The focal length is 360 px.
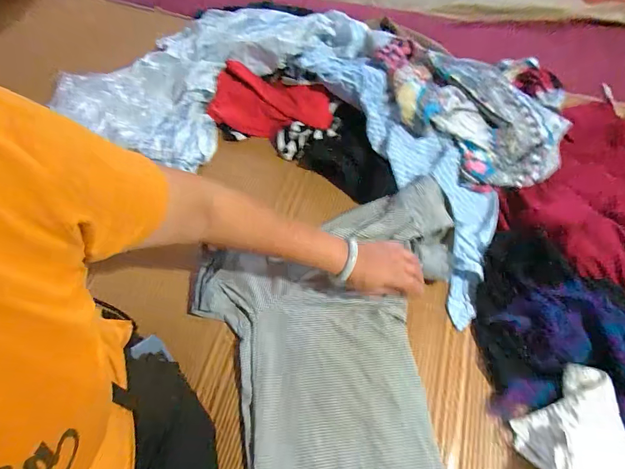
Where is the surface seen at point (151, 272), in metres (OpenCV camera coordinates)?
(-0.286, 0.068, 0.630)

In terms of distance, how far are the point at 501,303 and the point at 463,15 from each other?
927 mm

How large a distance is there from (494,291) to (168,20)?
108.4cm

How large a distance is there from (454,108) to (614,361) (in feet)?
1.660

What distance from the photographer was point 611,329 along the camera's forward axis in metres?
0.527

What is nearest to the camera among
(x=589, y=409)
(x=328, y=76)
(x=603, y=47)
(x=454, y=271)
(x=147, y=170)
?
(x=147, y=170)

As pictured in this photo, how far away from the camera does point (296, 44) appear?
78.3cm

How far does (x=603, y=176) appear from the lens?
2.404 feet

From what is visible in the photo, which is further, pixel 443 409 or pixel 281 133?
pixel 281 133

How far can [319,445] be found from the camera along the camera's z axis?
52.2 cm

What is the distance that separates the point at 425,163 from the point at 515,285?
0.273 m

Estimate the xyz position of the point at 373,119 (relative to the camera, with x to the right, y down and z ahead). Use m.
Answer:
(0.121, -0.227, 0.704)

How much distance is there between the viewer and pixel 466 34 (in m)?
1.093

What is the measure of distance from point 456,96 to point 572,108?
301mm

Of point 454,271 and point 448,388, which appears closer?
point 448,388

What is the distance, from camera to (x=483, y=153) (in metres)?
0.674

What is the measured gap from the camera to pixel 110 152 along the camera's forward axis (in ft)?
1.002

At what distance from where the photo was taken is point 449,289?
0.623 meters

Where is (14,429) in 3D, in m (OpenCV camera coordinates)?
(-0.179, 0.117, 0.214)

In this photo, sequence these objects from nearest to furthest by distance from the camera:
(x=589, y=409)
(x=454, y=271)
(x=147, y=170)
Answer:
(x=147, y=170), (x=589, y=409), (x=454, y=271)

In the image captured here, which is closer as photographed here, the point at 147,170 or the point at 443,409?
the point at 147,170

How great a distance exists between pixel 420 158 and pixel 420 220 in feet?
0.461

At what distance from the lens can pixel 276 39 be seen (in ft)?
2.551
